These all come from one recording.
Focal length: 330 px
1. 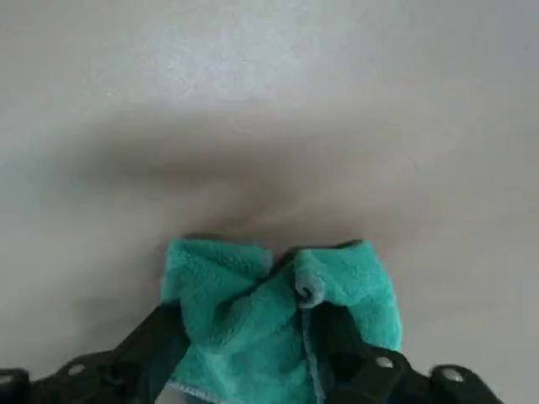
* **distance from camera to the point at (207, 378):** 14.0 cm
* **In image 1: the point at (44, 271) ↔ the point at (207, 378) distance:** 8.9 cm
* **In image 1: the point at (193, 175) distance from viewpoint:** 14.6 cm
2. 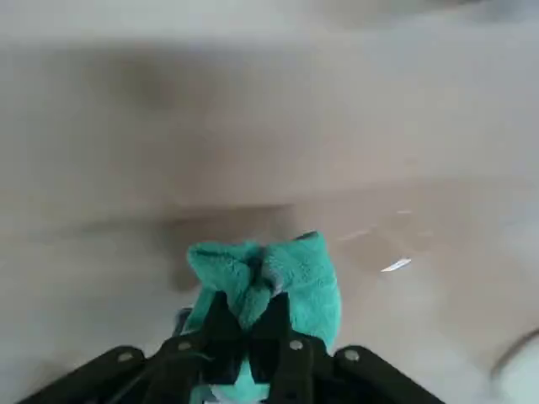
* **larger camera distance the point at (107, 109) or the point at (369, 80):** the point at (369, 80)
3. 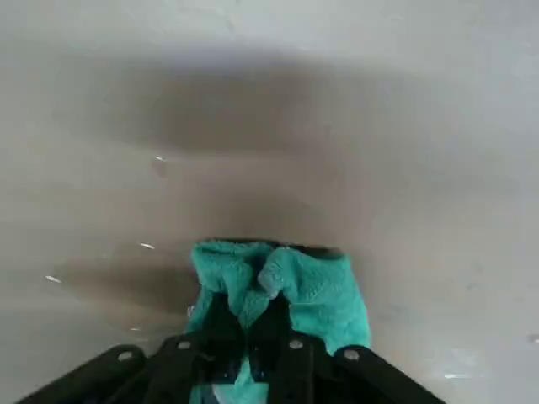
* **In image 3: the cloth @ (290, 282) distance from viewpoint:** 14.2 cm
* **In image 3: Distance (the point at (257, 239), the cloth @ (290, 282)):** 3.2 cm
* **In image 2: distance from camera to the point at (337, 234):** 25.8 cm
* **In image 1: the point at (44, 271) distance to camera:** 14.8 cm
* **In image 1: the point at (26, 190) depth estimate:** 13.8 cm
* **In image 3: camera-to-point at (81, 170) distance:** 14.4 cm
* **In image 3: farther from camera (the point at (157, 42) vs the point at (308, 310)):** the point at (308, 310)
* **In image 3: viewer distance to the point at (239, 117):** 13.9 cm
